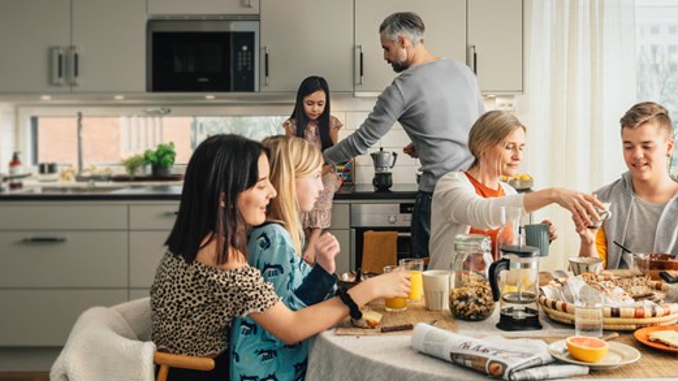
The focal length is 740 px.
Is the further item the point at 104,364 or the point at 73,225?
the point at 73,225

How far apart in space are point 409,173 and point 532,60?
100cm

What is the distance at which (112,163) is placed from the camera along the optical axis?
15.4 ft

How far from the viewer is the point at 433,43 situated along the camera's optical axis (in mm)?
4167

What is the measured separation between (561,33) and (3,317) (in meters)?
3.48

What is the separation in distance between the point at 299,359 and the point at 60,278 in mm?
2579

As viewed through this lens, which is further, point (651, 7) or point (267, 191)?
point (651, 7)

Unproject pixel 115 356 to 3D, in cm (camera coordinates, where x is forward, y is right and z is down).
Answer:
(164, -49, 37)

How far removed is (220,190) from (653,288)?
114cm

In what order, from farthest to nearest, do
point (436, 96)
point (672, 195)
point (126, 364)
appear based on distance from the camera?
point (436, 96) > point (672, 195) > point (126, 364)

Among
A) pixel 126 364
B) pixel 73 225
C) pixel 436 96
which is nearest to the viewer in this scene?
pixel 126 364

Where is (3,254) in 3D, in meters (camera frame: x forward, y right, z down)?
(3.96, -1.78, 0.34)

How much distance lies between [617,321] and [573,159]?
2761 millimetres

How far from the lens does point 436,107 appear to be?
3.26 meters

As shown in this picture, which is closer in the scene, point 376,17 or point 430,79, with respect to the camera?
point 430,79

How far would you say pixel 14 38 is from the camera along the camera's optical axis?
4.22 meters

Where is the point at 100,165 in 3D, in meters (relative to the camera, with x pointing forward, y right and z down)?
(4.68, -1.50, -0.16)

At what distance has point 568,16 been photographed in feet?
14.0

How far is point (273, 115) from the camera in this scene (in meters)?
4.60

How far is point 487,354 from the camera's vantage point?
1.41 m

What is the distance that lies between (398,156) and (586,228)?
2.36 m

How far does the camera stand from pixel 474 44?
13.6 feet

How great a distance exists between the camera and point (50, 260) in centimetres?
396
